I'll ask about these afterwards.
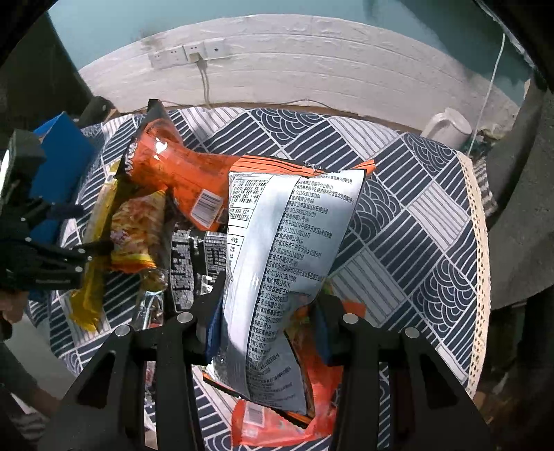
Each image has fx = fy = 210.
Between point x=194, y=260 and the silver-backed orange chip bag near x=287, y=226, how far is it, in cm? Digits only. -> 12.1
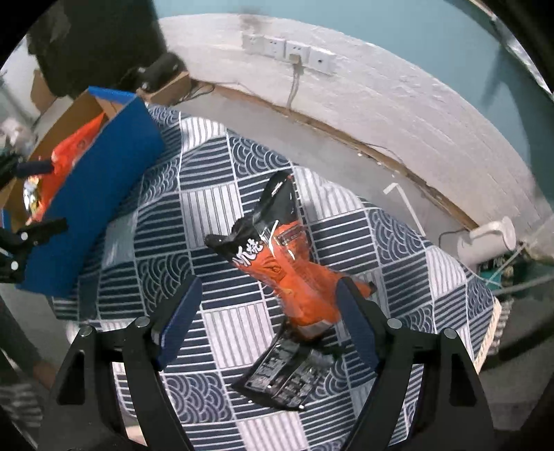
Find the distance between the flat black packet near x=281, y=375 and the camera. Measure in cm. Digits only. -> 17.9
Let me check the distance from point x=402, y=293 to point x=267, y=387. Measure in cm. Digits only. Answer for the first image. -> 17.3
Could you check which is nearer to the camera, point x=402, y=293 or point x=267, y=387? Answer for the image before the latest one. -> point x=267, y=387
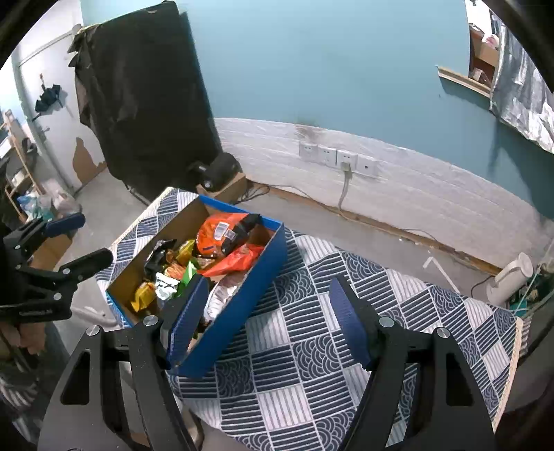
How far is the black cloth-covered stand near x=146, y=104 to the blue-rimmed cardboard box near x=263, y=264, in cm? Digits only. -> 84.6
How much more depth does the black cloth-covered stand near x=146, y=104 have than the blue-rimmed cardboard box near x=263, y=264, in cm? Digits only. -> 35.1
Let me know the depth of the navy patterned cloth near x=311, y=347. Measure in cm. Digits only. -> 31.0
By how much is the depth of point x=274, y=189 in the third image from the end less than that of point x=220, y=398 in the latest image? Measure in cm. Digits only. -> 17.3
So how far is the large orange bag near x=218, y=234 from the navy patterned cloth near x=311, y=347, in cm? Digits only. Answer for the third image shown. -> 24.8
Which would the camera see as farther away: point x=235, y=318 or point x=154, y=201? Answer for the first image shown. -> point x=154, y=201
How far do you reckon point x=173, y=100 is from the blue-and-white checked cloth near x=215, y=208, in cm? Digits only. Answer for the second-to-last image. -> 91.3
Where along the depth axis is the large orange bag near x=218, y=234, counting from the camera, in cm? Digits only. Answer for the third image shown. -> 35.5
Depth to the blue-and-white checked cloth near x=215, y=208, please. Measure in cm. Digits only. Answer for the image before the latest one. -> 25.5
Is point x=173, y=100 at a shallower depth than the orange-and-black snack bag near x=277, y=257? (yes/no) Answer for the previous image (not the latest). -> no
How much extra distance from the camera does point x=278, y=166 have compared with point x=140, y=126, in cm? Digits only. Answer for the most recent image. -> 29.8
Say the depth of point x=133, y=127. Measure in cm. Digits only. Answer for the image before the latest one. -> 21.9
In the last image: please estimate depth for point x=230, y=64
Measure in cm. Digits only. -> 72.9
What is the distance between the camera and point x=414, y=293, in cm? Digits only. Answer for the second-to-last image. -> 22.0
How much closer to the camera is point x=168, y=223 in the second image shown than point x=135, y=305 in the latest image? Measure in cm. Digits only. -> 10.8
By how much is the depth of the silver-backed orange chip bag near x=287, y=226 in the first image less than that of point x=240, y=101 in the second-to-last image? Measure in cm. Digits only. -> 75.3
